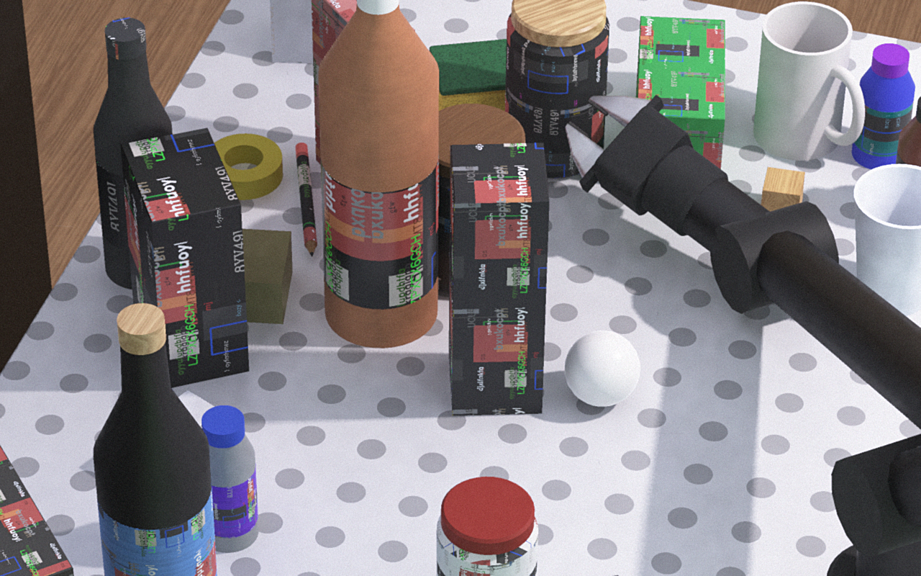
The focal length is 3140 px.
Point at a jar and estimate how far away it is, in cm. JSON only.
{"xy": [557, 73], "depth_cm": 248.8}
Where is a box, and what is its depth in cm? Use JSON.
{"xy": [188, 252], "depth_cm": 229.2}
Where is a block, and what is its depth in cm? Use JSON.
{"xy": [267, 274], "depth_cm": 241.1}
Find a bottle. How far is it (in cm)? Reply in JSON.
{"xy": [232, 479], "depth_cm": 219.8}
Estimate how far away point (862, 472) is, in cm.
208.8
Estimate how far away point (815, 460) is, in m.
2.32
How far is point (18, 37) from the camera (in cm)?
301.2
